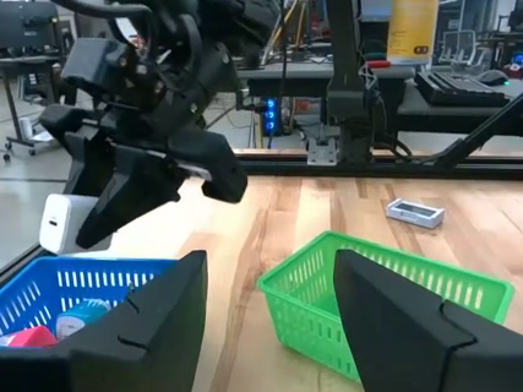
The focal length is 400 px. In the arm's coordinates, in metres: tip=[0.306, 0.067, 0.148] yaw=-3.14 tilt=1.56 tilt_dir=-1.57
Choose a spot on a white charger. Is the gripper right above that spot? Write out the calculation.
White charger: at (67, 207)
Going straight down, the gripper lands: below the picture
Offset right in the picture ~ -0.131 m
Offset up in the picture ~ 0.155 m
Picture right, in the arm's axes = (cos(yaw), sin(yaw)) = (cos(-3.14), sin(-3.14)) = (-1.000, -0.002)
Picture up, in the arm's axes = (-sin(yaw), cos(yaw)) = (0.002, -1.000)
Move = offset right * picture right + offset up * picture up = -0.131 * (-1.000, -0.002) + 0.155 * (0.002, -1.000) = (0.131, -0.155) m
Goal = tip + move = (0.306, 0.067) + (0.131, -0.155) = (0.437, -0.088) m
Distance to move = sqrt(0.131**2 + (-0.155)**2) = 0.203 m
Lined up (within 0.02 m)? 0.203 >= 0.02, so no
